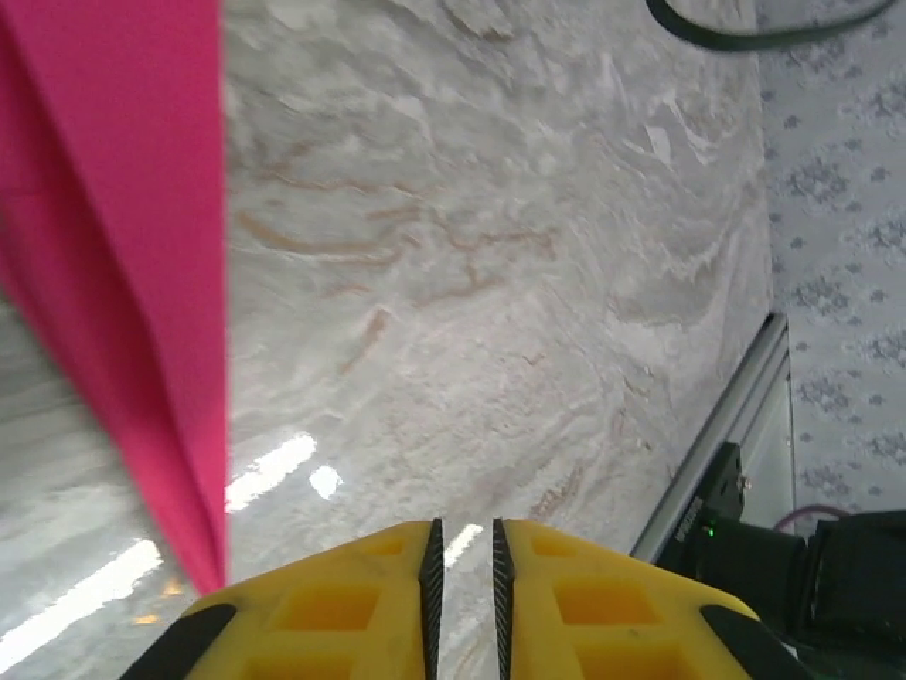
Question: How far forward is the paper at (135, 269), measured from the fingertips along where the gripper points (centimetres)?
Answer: 3.9 cm

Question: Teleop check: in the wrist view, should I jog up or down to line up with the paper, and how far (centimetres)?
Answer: Up: 3.6 cm

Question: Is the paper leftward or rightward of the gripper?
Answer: Left

